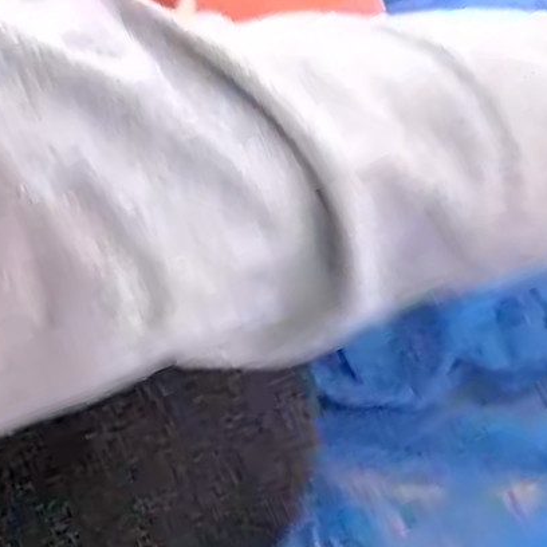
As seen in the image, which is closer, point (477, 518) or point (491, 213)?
point (491, 213)

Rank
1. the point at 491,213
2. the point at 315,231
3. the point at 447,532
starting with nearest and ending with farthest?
1. the point at 315,231
2. the point at 491,213
3. the point at 447,532

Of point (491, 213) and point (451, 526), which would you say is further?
point (451, 526)

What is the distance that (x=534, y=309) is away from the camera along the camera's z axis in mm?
860

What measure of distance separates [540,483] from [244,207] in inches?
26.47

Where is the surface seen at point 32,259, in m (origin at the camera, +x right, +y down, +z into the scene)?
(-0.054, -0.003, 0.209)

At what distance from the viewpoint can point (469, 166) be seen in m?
0.277

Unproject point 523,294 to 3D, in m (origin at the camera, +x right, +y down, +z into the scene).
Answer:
(0.210, 0.014, 0.852)

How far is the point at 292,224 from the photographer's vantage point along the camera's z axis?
0.250 m

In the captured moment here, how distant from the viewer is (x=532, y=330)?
2.830ft

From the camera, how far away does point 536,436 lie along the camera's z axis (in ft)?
2.823

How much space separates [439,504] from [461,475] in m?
0.035

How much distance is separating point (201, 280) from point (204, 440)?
22.7 centimetres

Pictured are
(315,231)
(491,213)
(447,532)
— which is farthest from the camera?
(447,532)

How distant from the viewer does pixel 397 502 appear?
0.814 m

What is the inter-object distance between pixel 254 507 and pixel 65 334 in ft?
0.888

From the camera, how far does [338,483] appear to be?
0.802 meters

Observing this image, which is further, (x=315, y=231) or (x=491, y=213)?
(x=491, y=213)

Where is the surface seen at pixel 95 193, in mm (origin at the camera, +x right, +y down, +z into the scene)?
(-42, -19, 217)

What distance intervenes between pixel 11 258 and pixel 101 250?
0.077 ft

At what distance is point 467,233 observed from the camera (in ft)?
0.980

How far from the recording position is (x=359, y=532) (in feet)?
2.594

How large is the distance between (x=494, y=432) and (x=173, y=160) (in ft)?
2.220
